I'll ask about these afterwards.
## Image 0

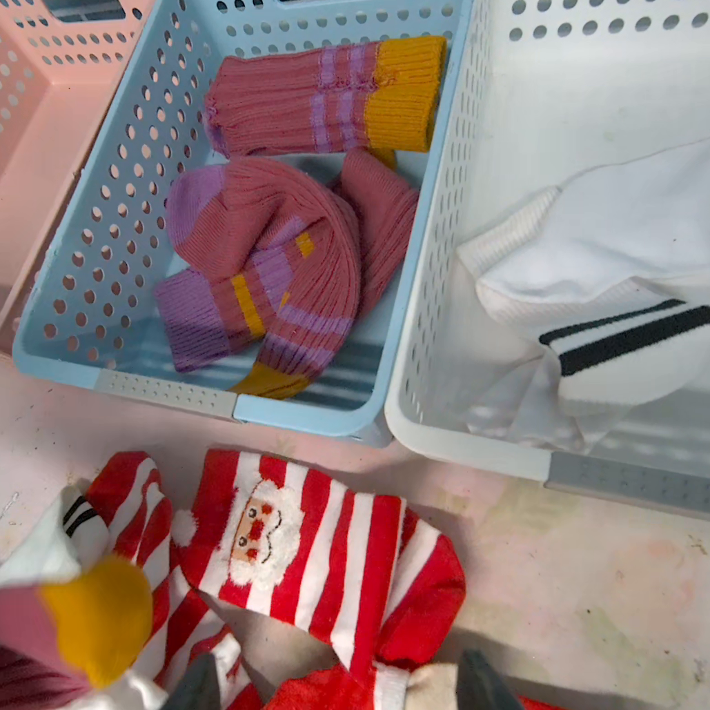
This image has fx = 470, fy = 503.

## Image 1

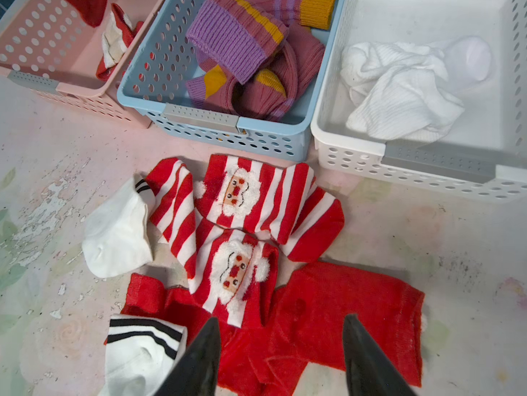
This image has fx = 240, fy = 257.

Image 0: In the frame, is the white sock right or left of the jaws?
right

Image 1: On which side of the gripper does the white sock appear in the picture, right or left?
left

